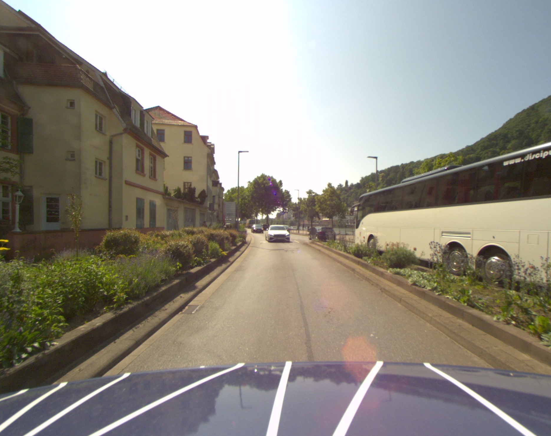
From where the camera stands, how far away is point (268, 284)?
24.1 ft

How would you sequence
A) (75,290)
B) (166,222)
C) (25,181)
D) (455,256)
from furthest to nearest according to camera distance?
1. (166,222)
2. (25,181)
3. (455,256)
4. (75,290)

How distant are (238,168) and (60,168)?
1084cm

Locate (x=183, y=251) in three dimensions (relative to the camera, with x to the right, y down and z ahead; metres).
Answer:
(-2.22, 0.83, 6.66)

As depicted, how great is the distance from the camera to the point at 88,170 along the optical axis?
47.2 ft

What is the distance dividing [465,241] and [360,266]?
9.94 ft

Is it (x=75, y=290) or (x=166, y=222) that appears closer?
(x=75, y=290)

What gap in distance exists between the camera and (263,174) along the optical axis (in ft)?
249

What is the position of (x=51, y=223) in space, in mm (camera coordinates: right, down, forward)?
(-12801, 341, 16226)

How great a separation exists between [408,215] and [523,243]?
4808mm

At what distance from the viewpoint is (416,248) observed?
9.73m

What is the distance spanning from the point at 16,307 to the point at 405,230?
36.2 feet

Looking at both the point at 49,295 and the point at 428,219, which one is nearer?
the point at 49,295

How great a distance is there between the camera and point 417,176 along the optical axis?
18.6 metres

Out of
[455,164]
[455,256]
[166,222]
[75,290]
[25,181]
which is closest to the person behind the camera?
[75,290]

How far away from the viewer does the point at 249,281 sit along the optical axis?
25.8 ft

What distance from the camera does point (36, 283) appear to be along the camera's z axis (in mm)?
3560

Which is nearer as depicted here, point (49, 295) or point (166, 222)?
point (49, 295)

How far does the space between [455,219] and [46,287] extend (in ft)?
30.9

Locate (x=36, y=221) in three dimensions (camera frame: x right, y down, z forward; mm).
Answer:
(-11483, 184, 13663)

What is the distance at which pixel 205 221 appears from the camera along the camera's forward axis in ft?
120

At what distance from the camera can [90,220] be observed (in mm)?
14522

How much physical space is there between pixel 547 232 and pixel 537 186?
103 cm
